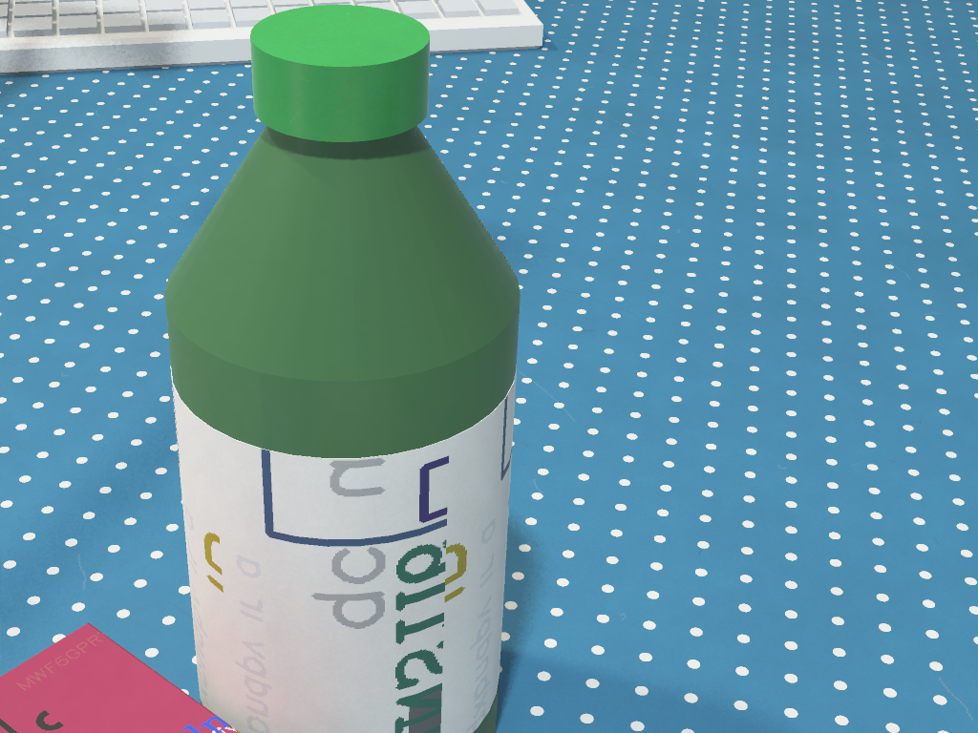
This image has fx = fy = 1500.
depth at the bottle near [345, 402] ... 253 mm
more remote of the point at [374, 78] and the point at [205, 533] ... The point at [205, 533]
the point at [553, 556] z distance from camera ... 388 mm
measured depth of the point at [702, 352] ... 476 mm
depth reading for the point at [473, 221] ... 270 mm
distance from camera to the point at [475, 381] ... 264 mm
depth at the point at [197, 264] ... 264 mm
